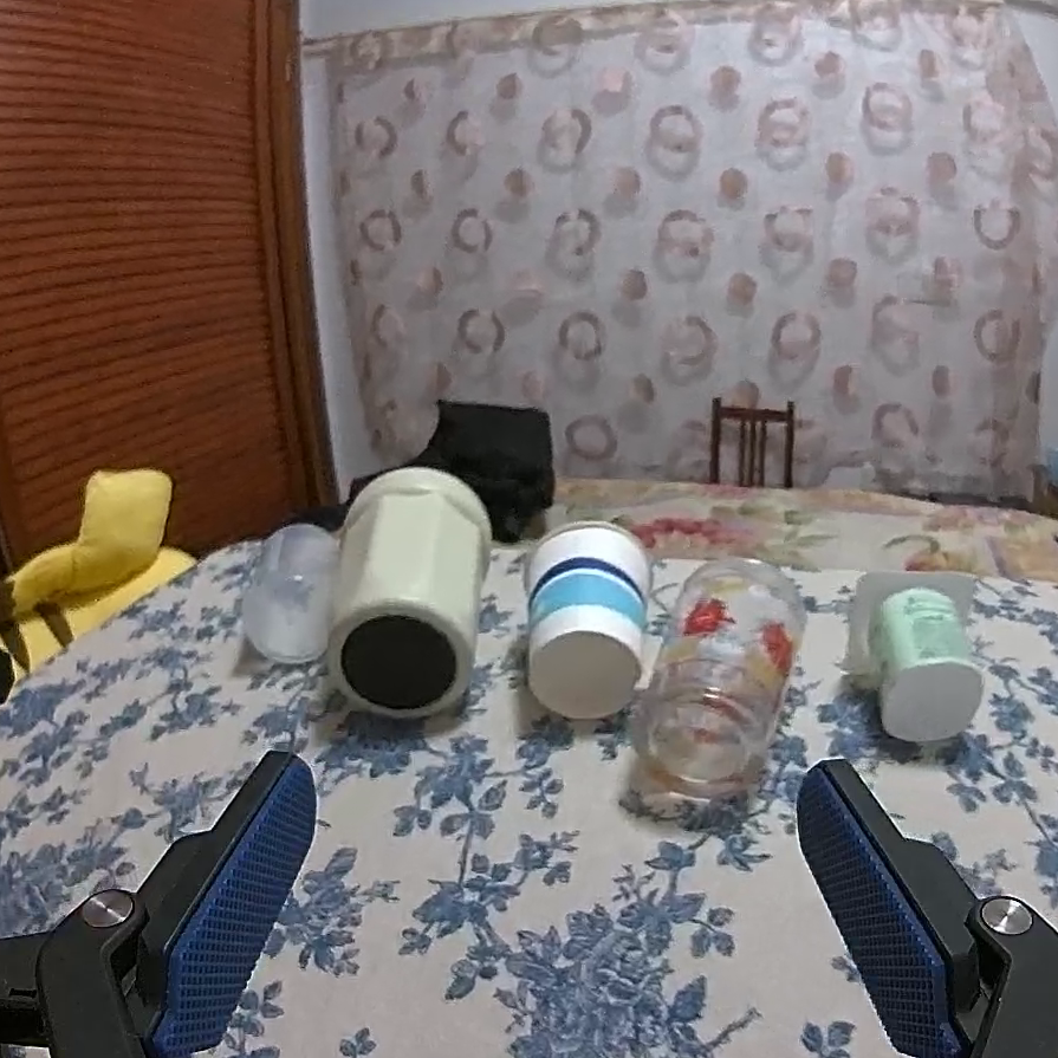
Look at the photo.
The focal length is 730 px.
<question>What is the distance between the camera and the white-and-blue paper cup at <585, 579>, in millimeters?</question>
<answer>Roughly 340 mm.</answer>
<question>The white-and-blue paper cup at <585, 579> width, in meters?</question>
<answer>Looks like 0.053 m.</answer>
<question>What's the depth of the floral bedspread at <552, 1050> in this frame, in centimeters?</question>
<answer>It's 17.6 cm away.</answer>
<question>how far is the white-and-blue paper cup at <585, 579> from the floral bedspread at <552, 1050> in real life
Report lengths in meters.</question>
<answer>Roughly 0.212 m.</answer>
